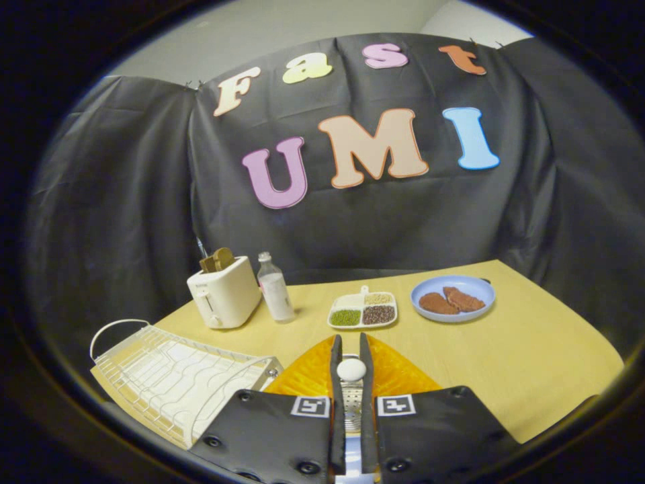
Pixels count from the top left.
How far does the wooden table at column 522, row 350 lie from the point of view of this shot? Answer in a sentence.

Along the camera's viewing axis, the wooden table at column 522, row 350 is 0.191 m out.

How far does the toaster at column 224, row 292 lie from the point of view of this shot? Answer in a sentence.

Along the camera's viewing axis, the toaster at column 224, row 292 is 0.506 m out.

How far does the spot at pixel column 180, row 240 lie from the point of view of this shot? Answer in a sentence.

Along the camera's viewing axis, the spot at pixel column 180, row 240 is 1.001 m out.

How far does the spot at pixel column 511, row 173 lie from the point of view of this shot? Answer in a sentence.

Along the camera's viewing axis, the spot at pixel column 511, row 173 is 0.556 m out.

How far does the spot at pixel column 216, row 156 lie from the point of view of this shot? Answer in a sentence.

Along the camera's viewing axis, the spot at pixel column 216, row 156 is 0.984 m out.

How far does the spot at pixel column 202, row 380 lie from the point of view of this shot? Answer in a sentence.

Along the camera's viewing axis, the spot at pixel column 202, row 380 is 0.288 m out.

